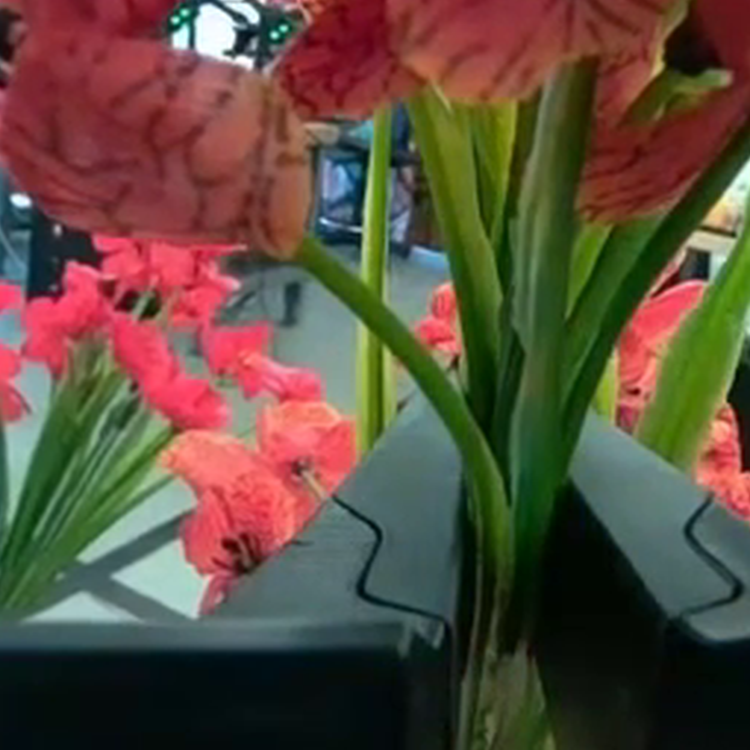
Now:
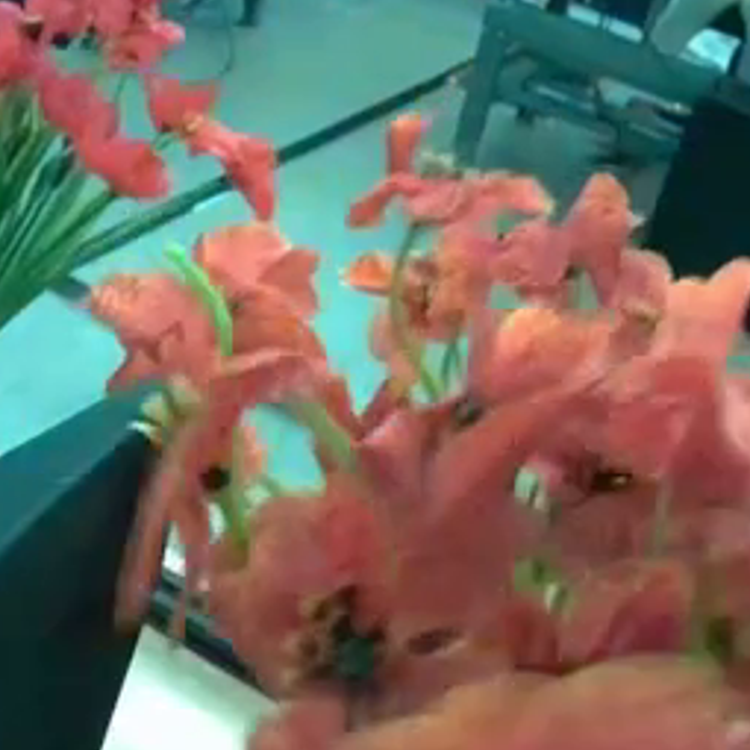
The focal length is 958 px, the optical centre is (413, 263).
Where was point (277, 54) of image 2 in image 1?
[315, 346]
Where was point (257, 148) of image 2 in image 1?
[306, 381]
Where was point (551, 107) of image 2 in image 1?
hidden
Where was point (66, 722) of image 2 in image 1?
on the gripper
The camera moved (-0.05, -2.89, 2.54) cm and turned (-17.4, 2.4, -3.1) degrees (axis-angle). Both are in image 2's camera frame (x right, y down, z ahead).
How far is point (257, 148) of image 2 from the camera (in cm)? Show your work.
Same point in image 1: (306, 381)
Lens distortion: small
Without the rotation = (306, 381) rotated by (17.4, -2.4, 3.1) degrees = (265, 80)
Disparity in y = 80 - 148 = -68 px
Pixels from centre = 80 - 263 = -183 px
Depth = (focal length * move down - pixels from centre * move ahead) / disparity = (958 * (-2.89) - (-183) * 2.54) / (-68) = (-2768.62 - (-464.82)) / (-68) = -2303.8 / (-68) = 33.9 cm
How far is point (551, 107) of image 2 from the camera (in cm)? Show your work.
Same point in image 1: hidden, so can't triangulate
Depth ~ 318.1 cm
